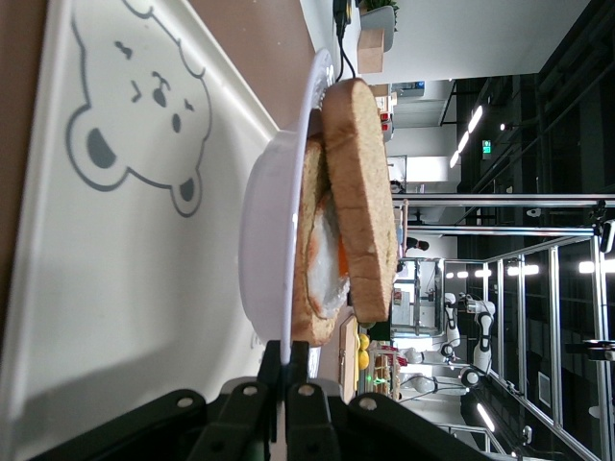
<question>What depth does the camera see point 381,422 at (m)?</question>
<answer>Approx. 0.103 meters</answer>
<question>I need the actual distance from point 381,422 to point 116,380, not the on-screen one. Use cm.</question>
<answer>Approx. 12.6 centimeters</answer>
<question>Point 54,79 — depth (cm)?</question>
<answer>Approx. 13.5 centimeters</answer>
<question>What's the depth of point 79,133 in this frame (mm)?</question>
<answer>Approx. 147 millimeters</answer>
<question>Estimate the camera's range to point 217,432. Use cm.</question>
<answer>Approx. 9.3 centimeters</answer>
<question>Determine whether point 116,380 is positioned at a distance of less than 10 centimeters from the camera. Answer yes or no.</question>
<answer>No</answer>
